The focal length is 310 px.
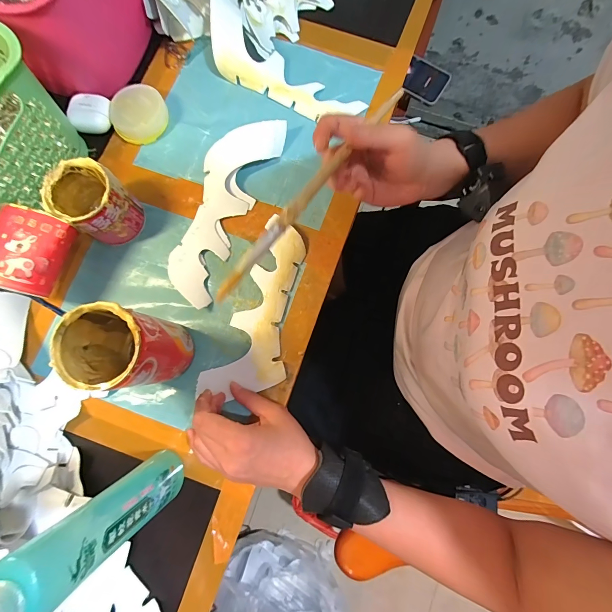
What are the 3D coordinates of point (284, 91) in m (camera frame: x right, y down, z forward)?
(-0.027, -0.275, 0.404)

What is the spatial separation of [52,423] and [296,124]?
0.442m

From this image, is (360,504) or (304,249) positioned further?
(304,249)

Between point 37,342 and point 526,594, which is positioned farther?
point 37,342

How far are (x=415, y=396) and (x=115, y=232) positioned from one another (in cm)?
42.3

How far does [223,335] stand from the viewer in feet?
1.164

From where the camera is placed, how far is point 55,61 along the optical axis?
1.100 feet

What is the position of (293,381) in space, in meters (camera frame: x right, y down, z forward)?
(-0.014, 0.083, 0.346)

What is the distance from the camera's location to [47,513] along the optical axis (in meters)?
0.296

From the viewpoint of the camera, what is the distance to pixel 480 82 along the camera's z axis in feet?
3.472

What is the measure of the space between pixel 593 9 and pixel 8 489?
4.150 ft

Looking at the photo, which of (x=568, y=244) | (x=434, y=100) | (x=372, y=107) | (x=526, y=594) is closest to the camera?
(x=568, y=244)

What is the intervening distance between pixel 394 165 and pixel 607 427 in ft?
0.787

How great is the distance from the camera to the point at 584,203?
201 mm

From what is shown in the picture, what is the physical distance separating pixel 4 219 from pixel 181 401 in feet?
0.777

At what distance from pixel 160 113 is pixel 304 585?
117.9cm

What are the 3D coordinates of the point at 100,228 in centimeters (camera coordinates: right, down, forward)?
(-21.1, -7.9, 32.3)

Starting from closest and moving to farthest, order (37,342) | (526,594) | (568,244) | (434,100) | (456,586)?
(568,244) → (526,594) → (456,586) → (37,342) → (434,100)

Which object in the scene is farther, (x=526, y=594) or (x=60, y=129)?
(x=60, y=129)

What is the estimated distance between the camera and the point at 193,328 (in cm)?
35.5

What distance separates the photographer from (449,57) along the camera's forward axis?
1045 mm

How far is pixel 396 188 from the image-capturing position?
31.3 centimetres

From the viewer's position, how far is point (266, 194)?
38.3cm
